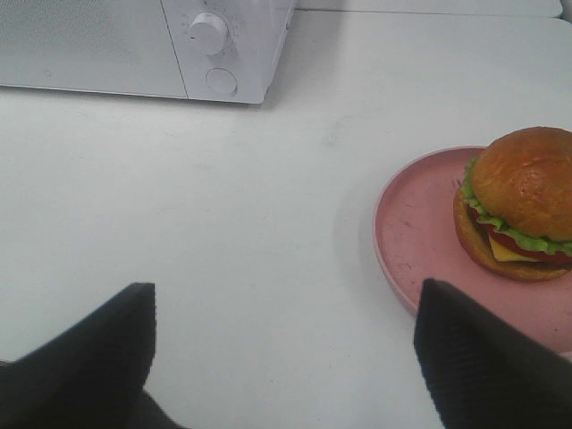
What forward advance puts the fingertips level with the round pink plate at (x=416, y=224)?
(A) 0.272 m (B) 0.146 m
A
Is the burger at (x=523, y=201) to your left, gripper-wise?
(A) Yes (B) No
B
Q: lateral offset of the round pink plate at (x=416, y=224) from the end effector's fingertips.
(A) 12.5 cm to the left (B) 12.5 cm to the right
B
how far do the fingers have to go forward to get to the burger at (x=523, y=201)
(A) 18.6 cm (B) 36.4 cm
A
